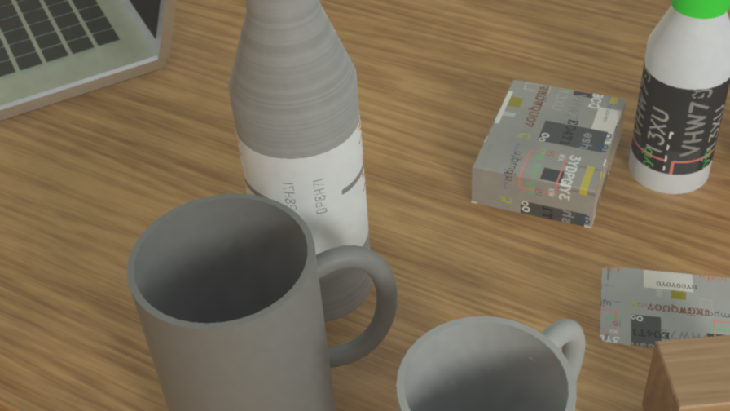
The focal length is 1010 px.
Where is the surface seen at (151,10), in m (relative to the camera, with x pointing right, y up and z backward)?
(-0.151, 0.138, -0.717)

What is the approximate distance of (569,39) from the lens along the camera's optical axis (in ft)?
2.378

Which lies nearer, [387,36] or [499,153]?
[499,153]

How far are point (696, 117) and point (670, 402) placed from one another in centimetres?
18.6

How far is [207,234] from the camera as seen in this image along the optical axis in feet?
1.527

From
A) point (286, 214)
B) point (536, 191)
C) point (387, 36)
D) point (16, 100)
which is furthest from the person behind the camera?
point (387, 36)

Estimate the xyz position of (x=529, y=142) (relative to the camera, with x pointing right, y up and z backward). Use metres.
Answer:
(0.097, 0.037, -0.598)

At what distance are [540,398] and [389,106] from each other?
0.298m

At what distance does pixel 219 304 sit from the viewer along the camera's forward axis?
49.7cm

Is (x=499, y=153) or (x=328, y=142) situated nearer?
(x=328, y=142)

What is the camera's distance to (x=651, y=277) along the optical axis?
21.74 inches

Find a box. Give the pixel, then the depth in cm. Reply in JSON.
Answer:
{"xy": [548, 152], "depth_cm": 59.0}

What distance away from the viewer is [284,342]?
0.419 m

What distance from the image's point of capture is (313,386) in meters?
0.454

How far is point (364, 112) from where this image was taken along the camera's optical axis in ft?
2.216

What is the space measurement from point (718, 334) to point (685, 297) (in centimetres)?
2.8

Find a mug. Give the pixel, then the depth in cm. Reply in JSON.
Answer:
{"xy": [239, 280], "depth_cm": 48.9}

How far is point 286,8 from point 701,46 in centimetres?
23.7

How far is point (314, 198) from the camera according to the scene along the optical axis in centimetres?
48.3
